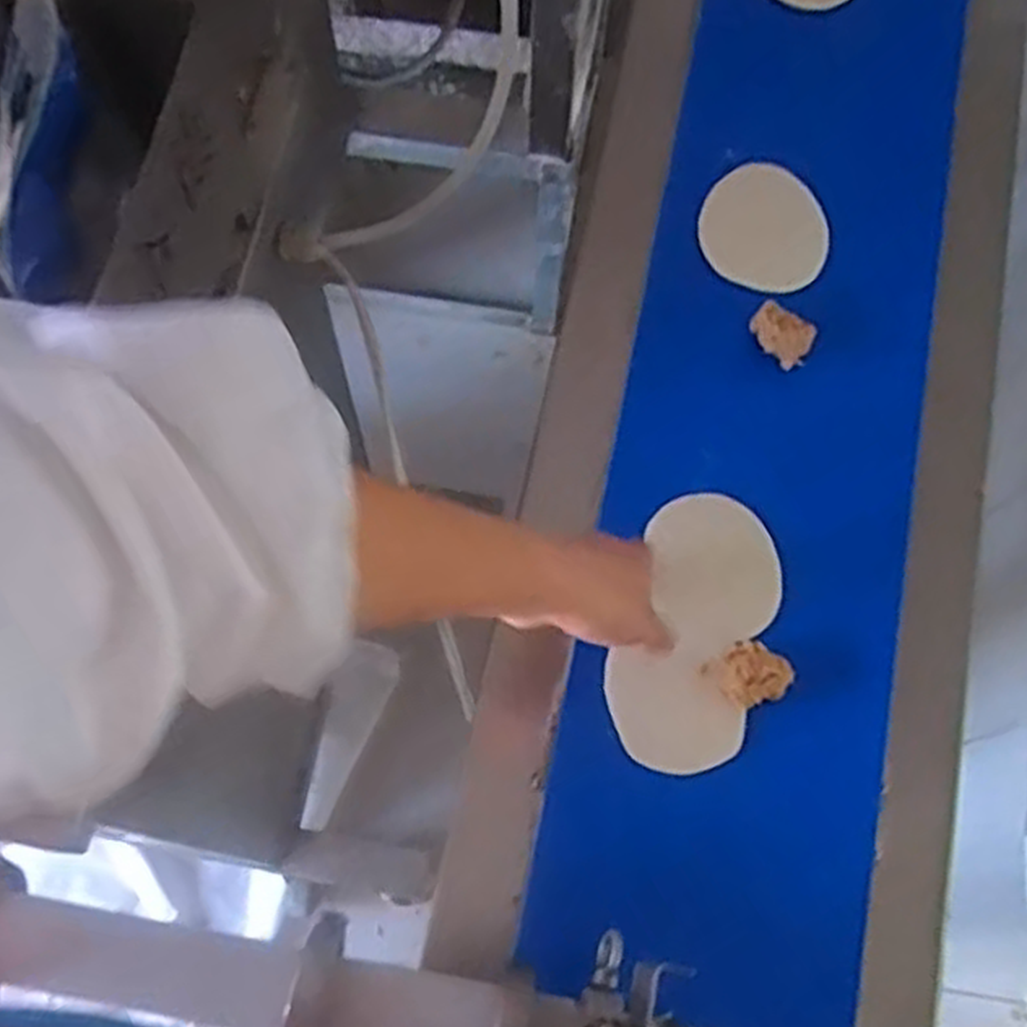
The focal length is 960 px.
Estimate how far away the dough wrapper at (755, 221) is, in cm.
67.6
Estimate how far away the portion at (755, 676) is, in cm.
58.9
